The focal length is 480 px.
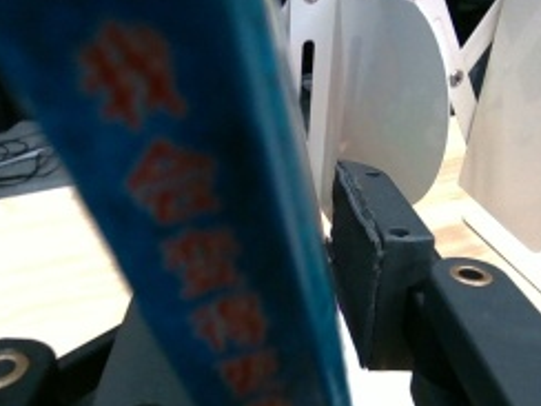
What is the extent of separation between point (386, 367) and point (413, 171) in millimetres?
125

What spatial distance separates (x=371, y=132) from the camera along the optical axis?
234mm

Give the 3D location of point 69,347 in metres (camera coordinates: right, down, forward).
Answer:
(-0.102, 0.073, 0.240)

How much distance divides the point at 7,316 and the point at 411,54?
24.1cm

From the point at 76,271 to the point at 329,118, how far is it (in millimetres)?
173

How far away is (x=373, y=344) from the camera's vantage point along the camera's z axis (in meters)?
0.09

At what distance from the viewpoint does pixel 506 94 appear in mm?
269

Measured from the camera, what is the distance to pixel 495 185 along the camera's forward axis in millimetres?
291

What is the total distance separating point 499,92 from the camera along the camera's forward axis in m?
0.27

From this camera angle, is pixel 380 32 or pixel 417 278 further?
pixel 380 32

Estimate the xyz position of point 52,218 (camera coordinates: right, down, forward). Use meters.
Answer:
(-0.151, 0.011, 0.330)

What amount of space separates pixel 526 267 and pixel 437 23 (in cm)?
15.1

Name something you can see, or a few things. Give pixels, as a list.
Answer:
- book (185, 203)

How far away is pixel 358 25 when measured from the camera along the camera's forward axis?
22.4 centimetres

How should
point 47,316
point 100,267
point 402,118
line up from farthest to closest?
point 100,267
point 47,316
point 402,118

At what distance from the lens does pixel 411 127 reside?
7.80 inches

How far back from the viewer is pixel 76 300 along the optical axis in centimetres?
26.7

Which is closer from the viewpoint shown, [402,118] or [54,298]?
[402,118]
